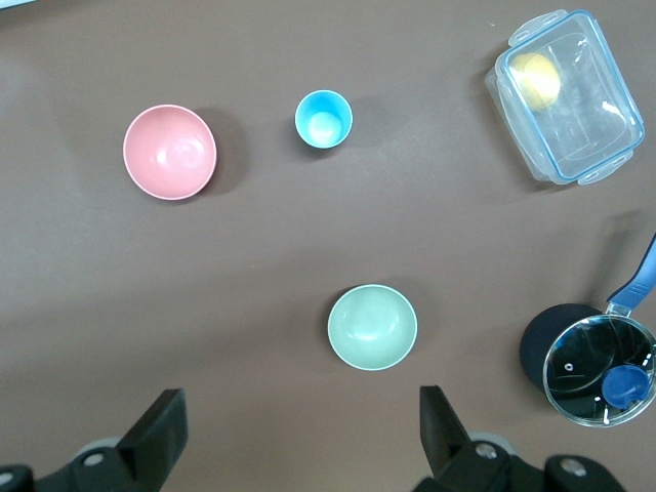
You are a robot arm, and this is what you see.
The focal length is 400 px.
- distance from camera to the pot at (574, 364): 0.577 meters
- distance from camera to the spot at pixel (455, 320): 0.645 meters
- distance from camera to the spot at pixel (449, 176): 0.613 meters
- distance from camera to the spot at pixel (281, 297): 0.646 meters
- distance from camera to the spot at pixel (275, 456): 0.683 meters
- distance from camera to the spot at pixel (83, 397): 0.675 meters
